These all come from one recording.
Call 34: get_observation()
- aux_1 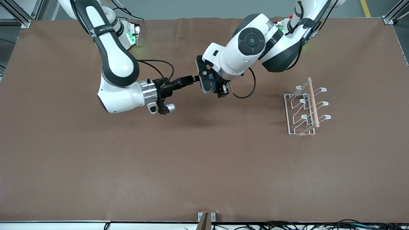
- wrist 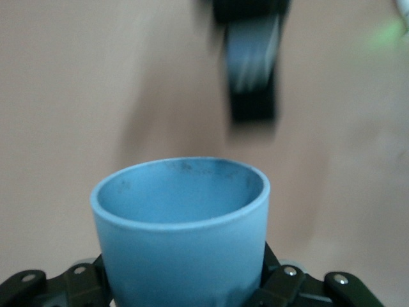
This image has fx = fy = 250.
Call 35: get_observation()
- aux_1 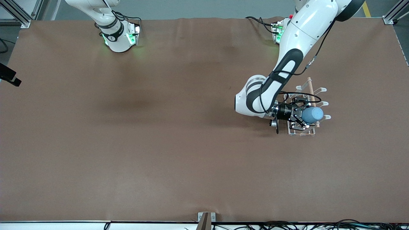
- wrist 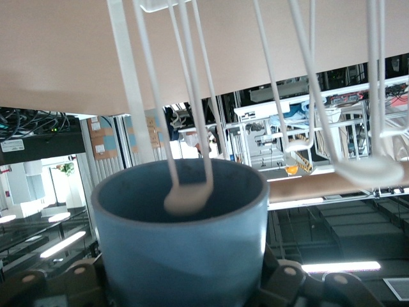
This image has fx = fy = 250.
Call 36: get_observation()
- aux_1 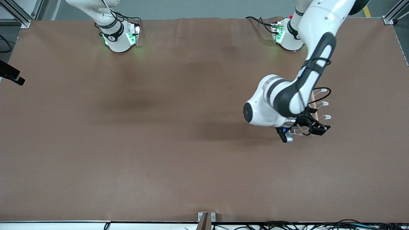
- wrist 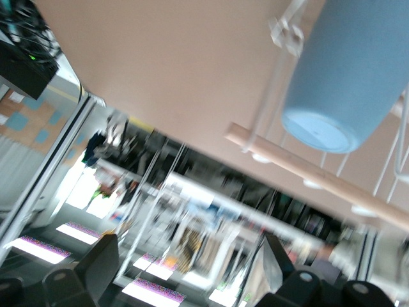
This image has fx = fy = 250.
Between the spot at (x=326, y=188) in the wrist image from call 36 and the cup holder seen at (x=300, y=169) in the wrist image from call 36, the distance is 0.030 metres.
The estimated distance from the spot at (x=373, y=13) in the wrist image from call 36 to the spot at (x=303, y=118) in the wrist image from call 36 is 0.068 metres.
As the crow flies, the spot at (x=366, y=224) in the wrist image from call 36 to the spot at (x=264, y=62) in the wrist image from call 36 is 0.816 metres.
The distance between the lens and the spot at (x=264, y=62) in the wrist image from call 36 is 0.355 metres.
